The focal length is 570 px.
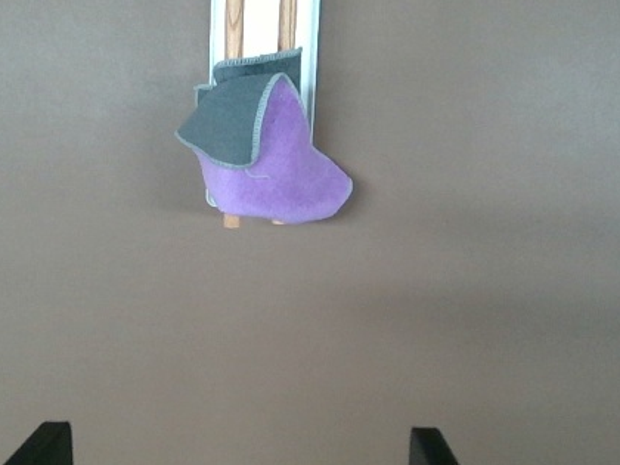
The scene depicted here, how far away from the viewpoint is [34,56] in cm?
56.4

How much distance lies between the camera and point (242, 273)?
605 mm

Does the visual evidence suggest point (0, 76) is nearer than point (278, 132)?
No

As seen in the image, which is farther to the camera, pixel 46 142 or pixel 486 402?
pixel 486 402

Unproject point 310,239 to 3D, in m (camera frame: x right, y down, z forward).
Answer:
(0.000, 0.008, 0.600)

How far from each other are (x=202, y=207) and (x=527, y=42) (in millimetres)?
361

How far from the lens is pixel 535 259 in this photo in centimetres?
60.7

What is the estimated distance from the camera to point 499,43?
0.570 metres

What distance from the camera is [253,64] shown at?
1.458ft

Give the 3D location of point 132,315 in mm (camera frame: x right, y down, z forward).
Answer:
(-194, 90, 611)

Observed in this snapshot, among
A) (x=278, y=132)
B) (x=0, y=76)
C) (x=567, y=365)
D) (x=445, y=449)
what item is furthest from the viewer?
(x=567, y=365)

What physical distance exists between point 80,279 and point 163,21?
0.926ft

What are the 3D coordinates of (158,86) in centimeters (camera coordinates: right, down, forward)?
(-15.3, -14.7, 57.1)

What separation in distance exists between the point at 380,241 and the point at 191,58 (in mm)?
267

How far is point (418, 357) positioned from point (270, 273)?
0.184m

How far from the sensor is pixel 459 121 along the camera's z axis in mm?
582

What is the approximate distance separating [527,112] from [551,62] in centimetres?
5.2

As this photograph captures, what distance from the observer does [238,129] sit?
1.440 ft

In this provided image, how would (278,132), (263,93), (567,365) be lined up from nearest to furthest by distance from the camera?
(263,93)
(278,132)
(567,365)

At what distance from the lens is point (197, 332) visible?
2.019 feet

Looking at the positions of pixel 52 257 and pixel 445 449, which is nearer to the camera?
pixel 445 449

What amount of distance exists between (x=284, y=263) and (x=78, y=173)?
23.4 centimetres

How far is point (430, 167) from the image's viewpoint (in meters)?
0.589
